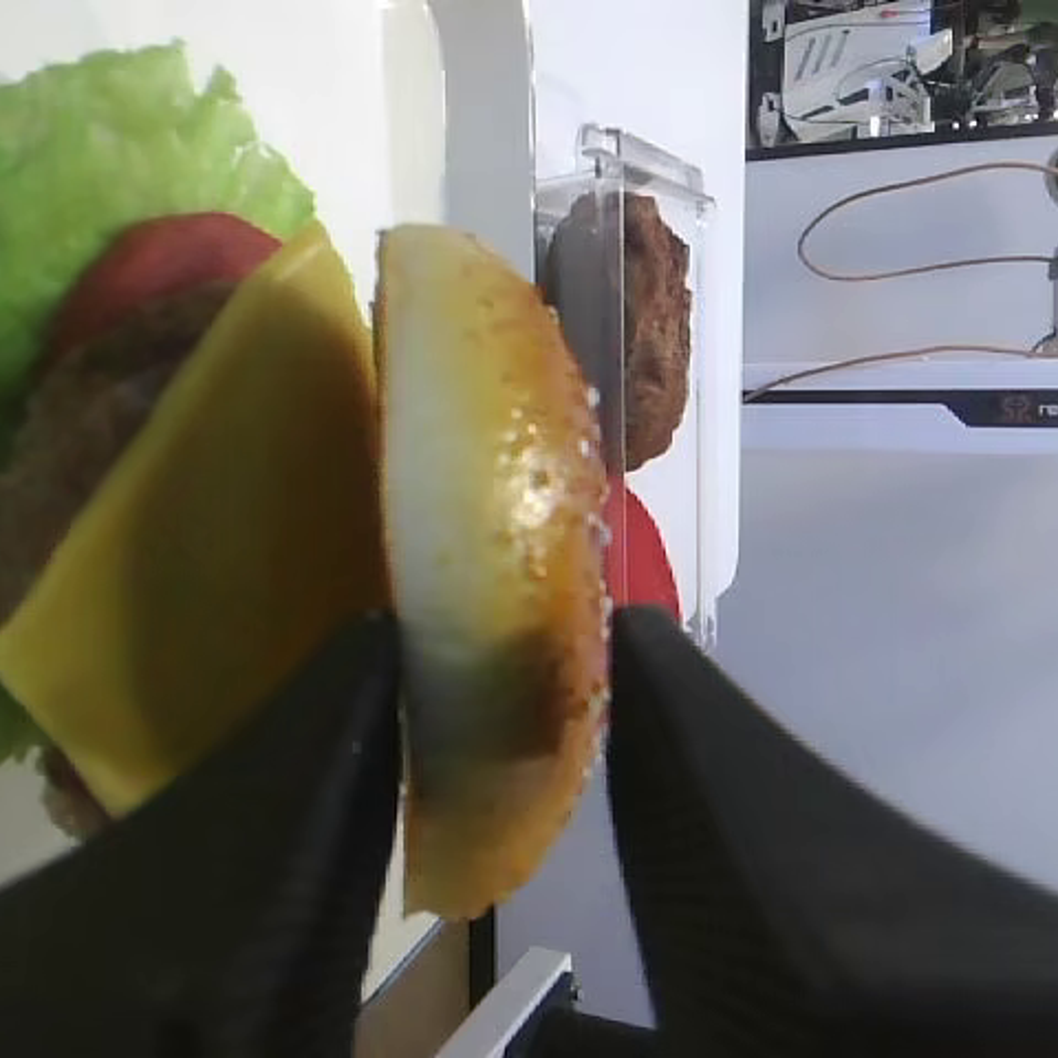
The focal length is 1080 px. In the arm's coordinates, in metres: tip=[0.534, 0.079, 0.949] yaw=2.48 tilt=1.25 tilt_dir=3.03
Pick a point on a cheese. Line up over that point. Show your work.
Cheese: at (210, 532)
Going straight down, the gripper lands at: (27, 718)
Offset right in the image ≈ -0.004 m
Offset up in the image ≈ 0.023 m
Image right, in the arm's axes = (cos(yaw), sin(yaw)) = (cos(2.48), sin(2.48)) = (-0.789, 0.614)
Image up, in the arm's axes = (-sin(yaw), cos(yaw)) = (-0.614, -0.789)
Move = offset right * image right + offset up * image up = -0.004 * (-0.789, 0.614) + 0.023 * (-0.614, -0.789) = (-0.011, -0.021) m
New position = tip + move = (0.534, 0.079) + (-0.011, -0.021) = (0.523, 0.058) m
Distance to move = sqrt((-0.011)^2 + (-0.021)^2) = 0.024 m
Already lined up (within 0.02 m)? 0.024 >= 0.02, so no
